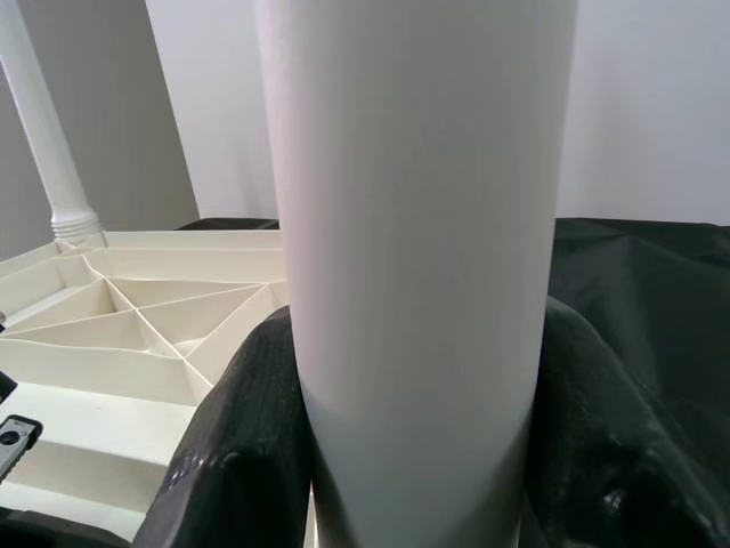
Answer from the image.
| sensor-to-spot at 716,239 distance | 0.446 metres |
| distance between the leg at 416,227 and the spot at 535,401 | 0.031 metres |
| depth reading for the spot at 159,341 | 0.306 metres |
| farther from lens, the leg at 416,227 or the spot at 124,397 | The spot at 124,397 |
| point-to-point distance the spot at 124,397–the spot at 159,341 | 0.050 metres |
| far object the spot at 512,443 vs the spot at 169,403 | The spot at 169,403 |
